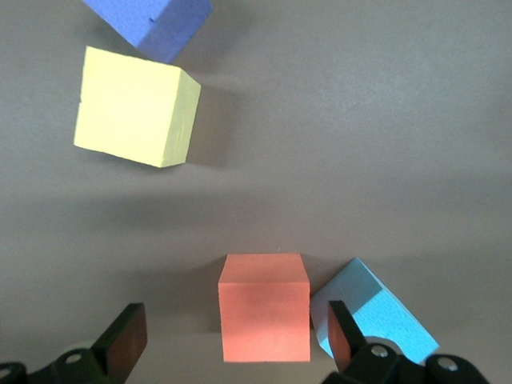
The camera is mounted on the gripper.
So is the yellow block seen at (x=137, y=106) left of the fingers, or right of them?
Going by the photo, left.
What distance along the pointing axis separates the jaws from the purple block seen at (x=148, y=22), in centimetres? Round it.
Roughly 4 cm.
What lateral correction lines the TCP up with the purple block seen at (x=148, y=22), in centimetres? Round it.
Should be 5 cm to the left.
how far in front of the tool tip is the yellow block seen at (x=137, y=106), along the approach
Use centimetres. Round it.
4 cm from the fingertips.
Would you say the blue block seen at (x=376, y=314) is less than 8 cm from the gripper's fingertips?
No.
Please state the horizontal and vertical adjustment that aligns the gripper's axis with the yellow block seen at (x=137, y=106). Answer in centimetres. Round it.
Move 6 cm to the left and 11 cm up.
